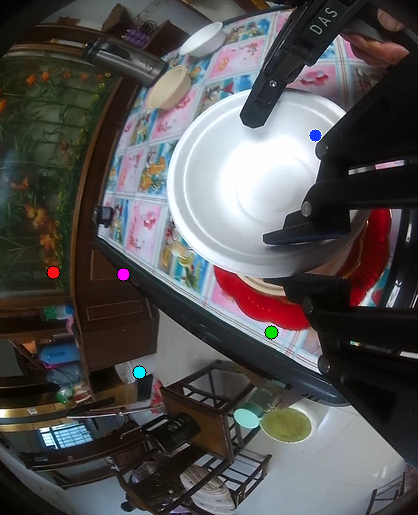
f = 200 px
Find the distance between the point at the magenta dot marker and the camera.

49 centimeters

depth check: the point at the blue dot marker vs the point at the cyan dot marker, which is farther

the point at the cyan dot marker

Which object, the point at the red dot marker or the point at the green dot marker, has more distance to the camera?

the point at the red dot marker

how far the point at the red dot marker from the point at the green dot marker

143 centimeters

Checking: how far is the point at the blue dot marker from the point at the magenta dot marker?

51 centimeters

